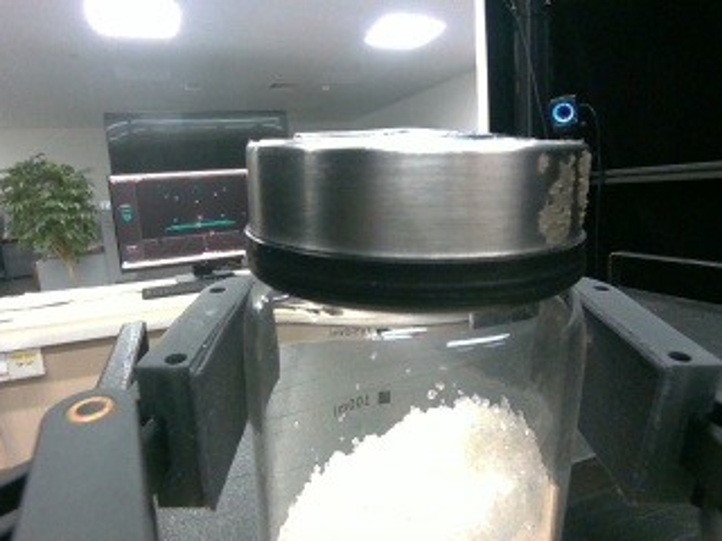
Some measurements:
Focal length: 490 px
Question: i need the depth for the silver metal lid near x=411, y=197
(Unit: cm) Tell me briefly.
Answer: The depth of the silver metal lid near x=411, y=197 is 6.3 centimetres.

Question: Pixel x=479, y=388 and pixel x=206, y=278: which one is nearer to the camera? Tell me briefly.
Answer: Weighing pixel x=479, y=388 against pixel x=206, y=278 for camera distance, the nearer is pixel x=479, y=388.

Question: Quick one: depth of pixel x=32, y=305 (cm)? Tell me briefly.
Answer: The distance from the camera to pixel x=32, y=305 is 157.5 centimetres.

Question: Give me the depth of pixel x=213, y=307. (Unit: cm) Tell me briefly.
Answer: Seen from the camera, pixel x=213, y=307 lies at a depth of 9.0 centimetres.

